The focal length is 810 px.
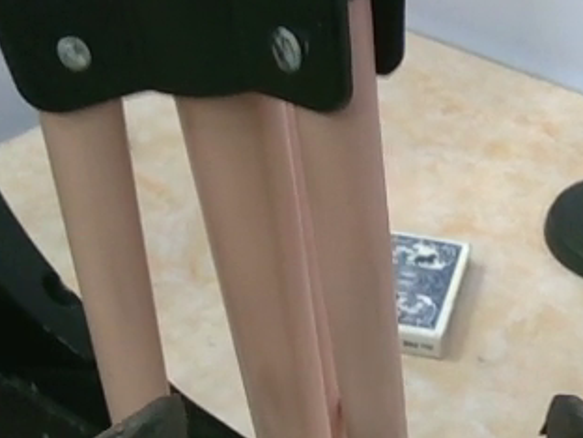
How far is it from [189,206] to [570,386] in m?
0.311

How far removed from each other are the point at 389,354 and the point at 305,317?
0.067 ft

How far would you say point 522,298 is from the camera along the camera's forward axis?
50.3 cm

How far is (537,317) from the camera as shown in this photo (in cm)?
49.0

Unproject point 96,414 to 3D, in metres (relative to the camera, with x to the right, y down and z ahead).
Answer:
(-0.045, 0.045, 0.190)

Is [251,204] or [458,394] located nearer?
[251,204]

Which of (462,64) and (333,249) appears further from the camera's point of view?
(462,64)

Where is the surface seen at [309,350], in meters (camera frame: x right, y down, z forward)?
(0.005, 0.030, 0.184)

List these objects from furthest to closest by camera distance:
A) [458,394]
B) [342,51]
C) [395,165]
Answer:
1. [395,165]
2. [458,394]
3. [342,51]

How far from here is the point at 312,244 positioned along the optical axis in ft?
0.562

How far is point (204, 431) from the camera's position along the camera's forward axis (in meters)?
0.192

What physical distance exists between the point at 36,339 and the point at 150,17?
80mm

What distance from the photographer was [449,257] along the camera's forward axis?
1.692 ft

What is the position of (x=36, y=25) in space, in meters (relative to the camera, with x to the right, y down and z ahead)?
(-0.042, -0.032, 0.145)

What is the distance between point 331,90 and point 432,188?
47.7 centimetres

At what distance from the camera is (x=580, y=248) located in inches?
20.29

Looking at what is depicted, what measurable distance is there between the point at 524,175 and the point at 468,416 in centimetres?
23.9

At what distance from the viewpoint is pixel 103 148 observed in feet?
0.511

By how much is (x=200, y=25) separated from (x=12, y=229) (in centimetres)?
7.2

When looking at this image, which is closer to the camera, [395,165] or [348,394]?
[348,394]

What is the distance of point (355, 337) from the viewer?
173mm

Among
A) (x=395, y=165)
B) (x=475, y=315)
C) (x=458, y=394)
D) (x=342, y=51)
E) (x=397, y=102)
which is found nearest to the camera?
(x=342, y=51)

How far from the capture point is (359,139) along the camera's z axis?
0.495 ft
